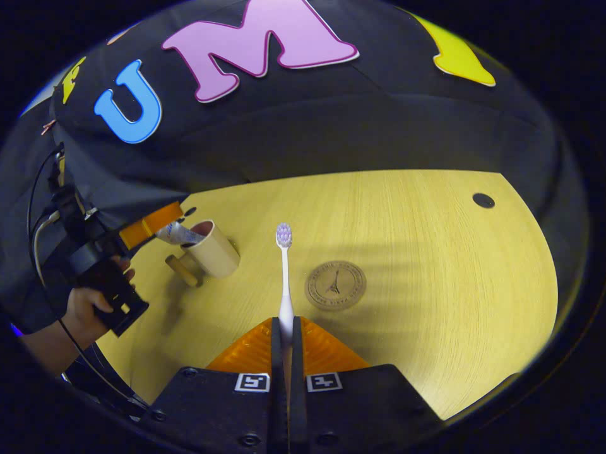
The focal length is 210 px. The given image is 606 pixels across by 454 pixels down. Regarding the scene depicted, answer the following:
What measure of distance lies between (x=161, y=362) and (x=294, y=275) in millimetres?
309

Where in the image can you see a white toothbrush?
(285, 278)

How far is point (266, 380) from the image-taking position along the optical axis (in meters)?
0.06

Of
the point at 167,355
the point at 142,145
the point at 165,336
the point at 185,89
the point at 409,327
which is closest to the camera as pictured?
the point at 409,327

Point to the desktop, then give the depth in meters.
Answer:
(429,265), 0.254 meters

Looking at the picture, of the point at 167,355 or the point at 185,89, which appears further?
the point at 185,89

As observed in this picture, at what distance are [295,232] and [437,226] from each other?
270 mm

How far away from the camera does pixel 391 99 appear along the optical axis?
0.30 m

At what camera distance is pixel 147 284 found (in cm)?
38.8

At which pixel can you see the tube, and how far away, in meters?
[176, 234], 0.280 meters

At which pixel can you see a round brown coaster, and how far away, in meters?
[335, 285], 0.276 meters

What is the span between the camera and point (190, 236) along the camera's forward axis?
304 mm

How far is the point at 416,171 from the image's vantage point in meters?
0.44

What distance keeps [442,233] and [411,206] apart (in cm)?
9.3

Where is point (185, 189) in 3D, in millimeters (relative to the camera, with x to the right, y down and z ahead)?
(-454, -173, 689)

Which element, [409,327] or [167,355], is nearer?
[409,327]

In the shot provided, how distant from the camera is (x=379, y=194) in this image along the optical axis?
1.353 feet

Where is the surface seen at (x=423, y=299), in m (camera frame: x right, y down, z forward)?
(0.162, 0.105, 0.218)

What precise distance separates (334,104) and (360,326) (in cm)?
43.8

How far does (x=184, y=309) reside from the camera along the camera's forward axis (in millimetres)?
303

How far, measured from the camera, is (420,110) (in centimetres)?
29.5
